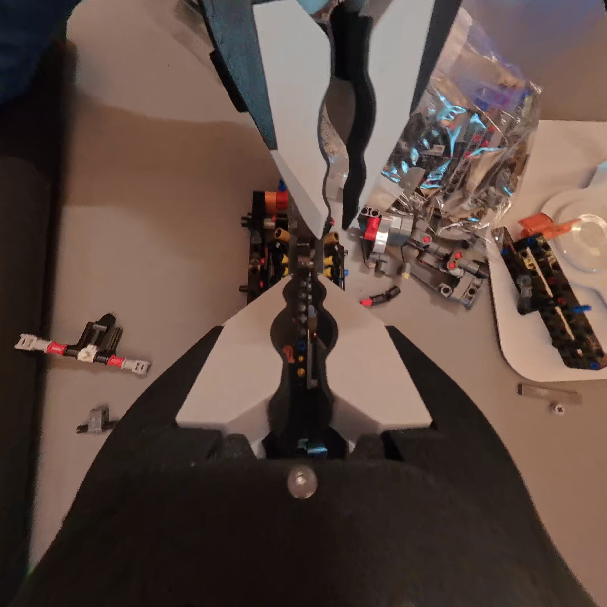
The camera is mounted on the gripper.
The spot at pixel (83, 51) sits 22.0 cm from the camera.
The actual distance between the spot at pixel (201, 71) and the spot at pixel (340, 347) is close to 27.7 cm.
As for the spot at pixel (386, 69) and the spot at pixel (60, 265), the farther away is the spot at pixel (60, 265).
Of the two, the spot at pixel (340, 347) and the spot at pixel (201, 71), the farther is the spot at pixel (201, 71).
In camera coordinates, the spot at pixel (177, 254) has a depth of 19.9 cm.
